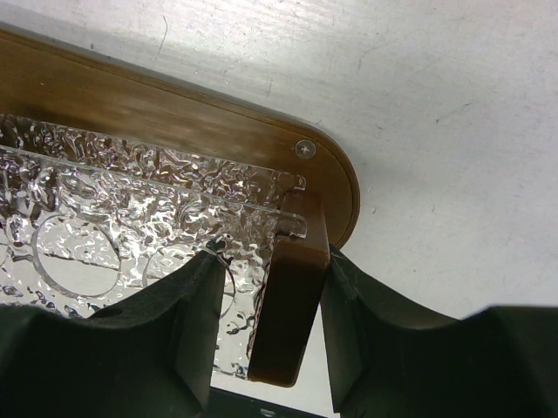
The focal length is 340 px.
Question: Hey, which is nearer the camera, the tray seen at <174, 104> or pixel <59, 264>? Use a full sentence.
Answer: Between the tray seen at <174, 104> and pixel <59, 264>, the one more in the foreground is pixel <59, 264>.

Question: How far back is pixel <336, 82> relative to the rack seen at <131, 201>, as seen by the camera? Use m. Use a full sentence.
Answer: The distance from the camera to pixel <336, 82> minus the distance to the rack seen at <131, 201> comes out to 0.078 m.

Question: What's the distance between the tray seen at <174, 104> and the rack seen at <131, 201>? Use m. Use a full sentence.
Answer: The distance separating the tray seen at <174, 104> and the rack seen at <131, 201> is roughly 0.085 m.

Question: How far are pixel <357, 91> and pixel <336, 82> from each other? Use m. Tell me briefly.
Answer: The estimated distance from pixel <336, 82> to pixel <357, 91> is 0.014 m.

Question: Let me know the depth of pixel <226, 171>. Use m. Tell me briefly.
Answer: Pixel <226, 171> sits 0.167 m from the camera.

